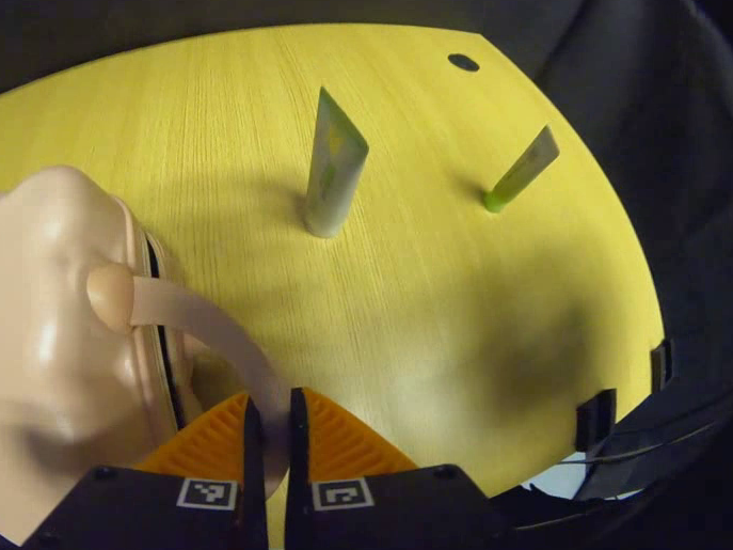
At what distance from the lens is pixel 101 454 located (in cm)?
9.3

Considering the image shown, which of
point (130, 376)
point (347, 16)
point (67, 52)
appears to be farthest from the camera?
point (347, 16)

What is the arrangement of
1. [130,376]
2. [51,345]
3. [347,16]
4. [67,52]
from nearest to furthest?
1. [51,345]
2. [130,376]
3. [67,52]
4. [347,16]

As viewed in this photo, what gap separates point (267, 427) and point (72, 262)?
11.0 centimetres

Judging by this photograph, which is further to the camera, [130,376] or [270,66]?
[270,66]

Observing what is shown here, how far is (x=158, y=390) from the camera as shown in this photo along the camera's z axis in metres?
0.127

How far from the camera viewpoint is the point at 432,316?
319mm

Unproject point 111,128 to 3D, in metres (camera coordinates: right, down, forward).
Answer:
(-0.304, -0.203, 0.295)

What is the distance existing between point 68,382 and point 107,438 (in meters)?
0.033

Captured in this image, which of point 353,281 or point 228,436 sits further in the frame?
point 353,281

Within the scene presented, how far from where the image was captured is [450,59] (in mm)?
469

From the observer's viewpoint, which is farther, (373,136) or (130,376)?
(373,136)

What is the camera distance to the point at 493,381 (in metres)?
0.314

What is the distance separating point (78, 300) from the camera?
3.84 inches

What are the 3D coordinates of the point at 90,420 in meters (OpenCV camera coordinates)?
(-0.103, 0.073, 0.092)

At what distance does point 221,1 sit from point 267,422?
55.6 centimetres

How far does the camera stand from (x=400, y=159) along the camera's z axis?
369mm

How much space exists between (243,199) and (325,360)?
7.50 inches

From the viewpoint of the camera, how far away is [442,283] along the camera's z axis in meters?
0.331

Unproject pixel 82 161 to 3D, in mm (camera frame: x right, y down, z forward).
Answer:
(-324, -146, 274)

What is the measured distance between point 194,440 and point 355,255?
247 mm

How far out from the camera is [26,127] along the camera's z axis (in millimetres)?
255

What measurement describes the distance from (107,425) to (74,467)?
1.28 inches
